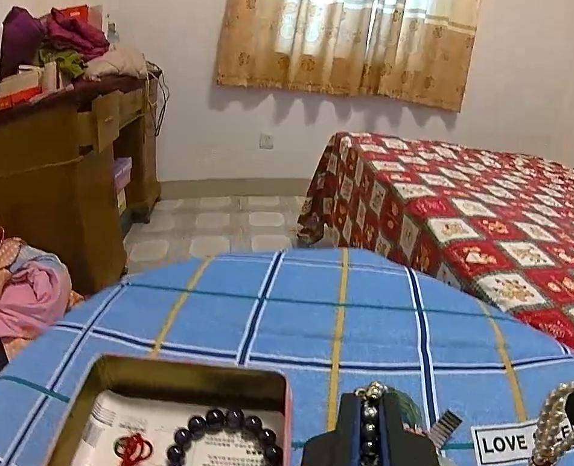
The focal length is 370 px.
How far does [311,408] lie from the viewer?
0.26 meters

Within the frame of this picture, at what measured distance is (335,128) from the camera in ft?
7.29

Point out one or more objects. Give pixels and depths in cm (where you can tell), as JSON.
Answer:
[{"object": "pearl strand", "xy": [542, 450]}, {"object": "LOVE SOLE label", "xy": [503, 443], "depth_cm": 21.1}, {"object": "blue plaid cloth", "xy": [373, 309], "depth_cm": 35.3}, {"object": "dark purple bead bracelet", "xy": [222, 460]}]

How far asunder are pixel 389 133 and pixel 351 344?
7.091 feet

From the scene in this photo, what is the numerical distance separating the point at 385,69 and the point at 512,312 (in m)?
1.88

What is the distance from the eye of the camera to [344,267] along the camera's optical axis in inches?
16.58

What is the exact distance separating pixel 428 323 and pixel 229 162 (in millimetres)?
2047

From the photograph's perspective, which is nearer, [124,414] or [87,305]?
[124,414]

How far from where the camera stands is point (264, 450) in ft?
0.70

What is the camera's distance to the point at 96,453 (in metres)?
0.20

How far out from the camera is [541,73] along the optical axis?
2.01 m

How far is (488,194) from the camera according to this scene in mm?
838

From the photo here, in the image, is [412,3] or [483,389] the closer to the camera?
[483,389]

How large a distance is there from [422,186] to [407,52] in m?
1.54

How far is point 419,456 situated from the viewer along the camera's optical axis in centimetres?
7.5

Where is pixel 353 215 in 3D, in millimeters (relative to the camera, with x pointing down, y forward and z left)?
(-53, 1102, -198)

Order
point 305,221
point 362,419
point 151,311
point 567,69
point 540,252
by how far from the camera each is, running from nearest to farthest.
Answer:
point 362,419, point 151,311, point 540,252, point 305,221, point 567,69

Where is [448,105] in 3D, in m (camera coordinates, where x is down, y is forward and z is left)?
(-0.856, 2.114, -0.967)
